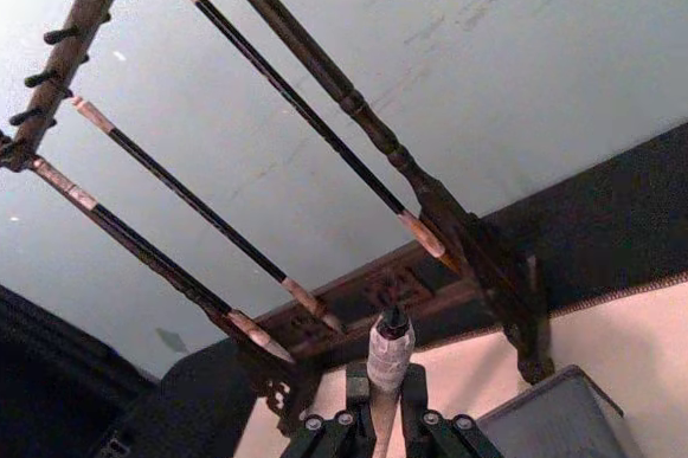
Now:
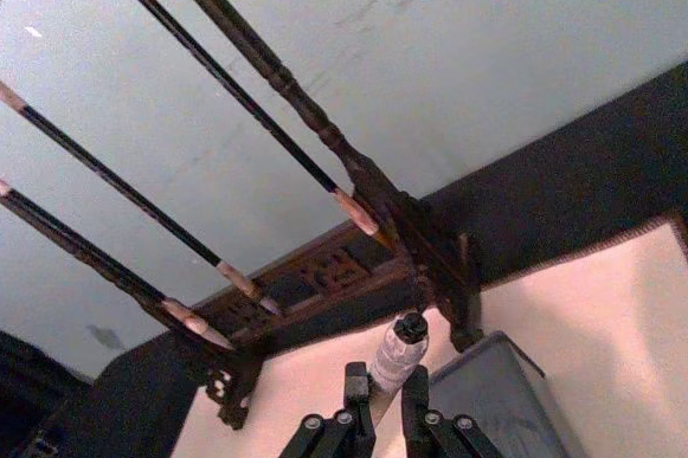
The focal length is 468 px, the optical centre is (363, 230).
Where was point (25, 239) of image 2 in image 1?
[105, 246]
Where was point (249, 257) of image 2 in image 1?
[314, 274]
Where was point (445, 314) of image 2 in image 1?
[513, 341]
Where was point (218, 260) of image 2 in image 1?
[284, 277]
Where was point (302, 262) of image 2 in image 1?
[366, 280]
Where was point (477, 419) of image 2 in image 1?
[549, 457]
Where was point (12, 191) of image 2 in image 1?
[97, 205]
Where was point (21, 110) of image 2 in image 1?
[109, 131]
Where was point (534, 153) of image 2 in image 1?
[609, 172]
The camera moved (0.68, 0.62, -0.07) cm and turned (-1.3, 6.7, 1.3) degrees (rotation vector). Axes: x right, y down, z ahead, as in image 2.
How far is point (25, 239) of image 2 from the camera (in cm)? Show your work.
Same point in image 1: (105, 246)
Lens distortion: small
Corrected for the turn = (105, 246) rotated by (1.3, -6.7, -1.3) degrees = (29, 243)
Shift in x = 29 - 25 = 4 px, too small to triangulate
Depth ≈ 65.8 cm
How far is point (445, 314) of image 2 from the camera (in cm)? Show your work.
Same point in image 1: (513, 341)
Lens distortion: small
Corrected for the turn = (513, 341) rotated by (1.3, -6.7, -1.3) degrees = (456, 324)
Shift in x = 456 - 445 = 11 px
Pixels from centre = 456 - 363 = 93 px
Depth = (focal length * move right - pixels from centre * move ahead) / shift = (468 * 0.68 - 93 * (-0.07)) / 11 = (318.24 - (-6.51)) / 11 = 324.75 / 11 = 29.5 cm
